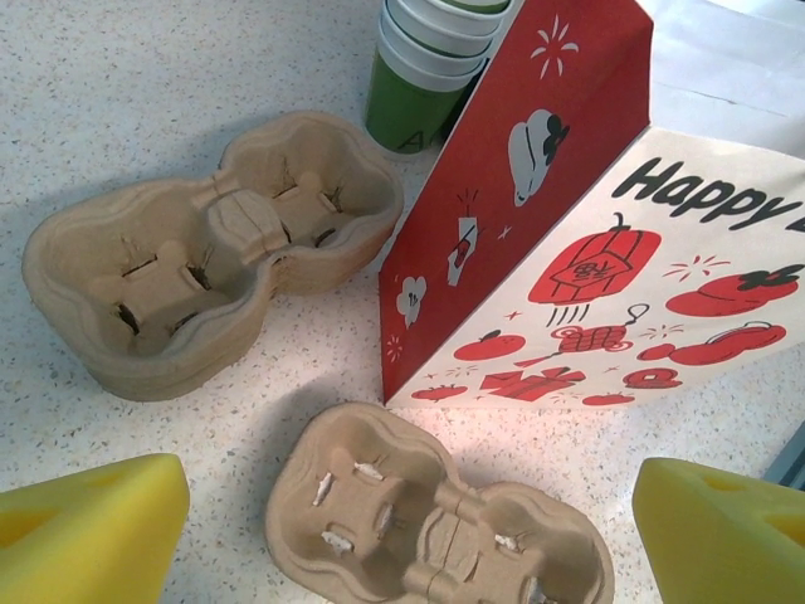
If the gripper's fingertips can travel only 0.077 m, is the white paper bag @ (705, 290) out of reach?

yes

To put the white paper bag @ (705, 290) where the pulp carriers @ (201, 252) is, should it go right or left in the photo?

left

